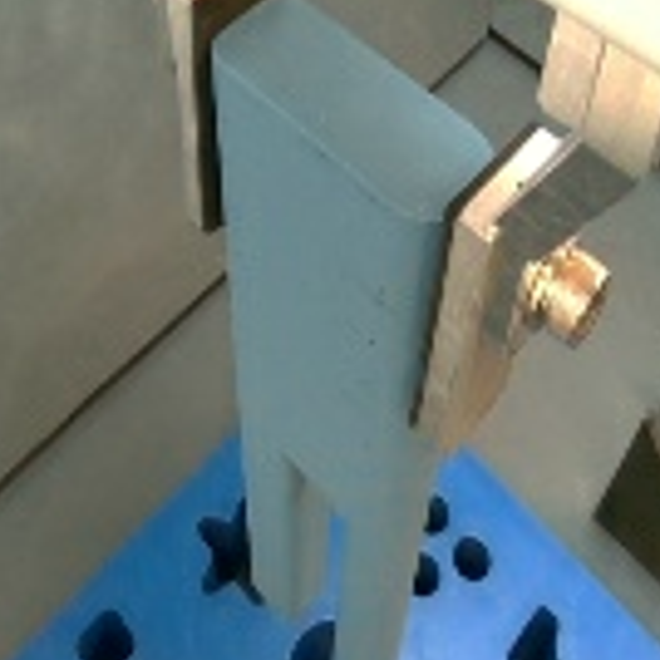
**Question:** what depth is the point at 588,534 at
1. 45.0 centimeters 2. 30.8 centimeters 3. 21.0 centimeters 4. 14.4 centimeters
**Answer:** 1.

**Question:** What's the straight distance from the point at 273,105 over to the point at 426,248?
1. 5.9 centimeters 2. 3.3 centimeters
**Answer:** 2.

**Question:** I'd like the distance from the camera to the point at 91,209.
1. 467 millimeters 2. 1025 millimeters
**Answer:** 1.

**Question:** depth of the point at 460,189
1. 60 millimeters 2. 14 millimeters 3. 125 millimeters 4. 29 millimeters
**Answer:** 3.

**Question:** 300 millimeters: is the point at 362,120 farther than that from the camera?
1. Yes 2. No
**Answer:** 2.

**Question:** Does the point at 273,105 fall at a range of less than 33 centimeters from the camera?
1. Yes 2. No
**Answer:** 1.

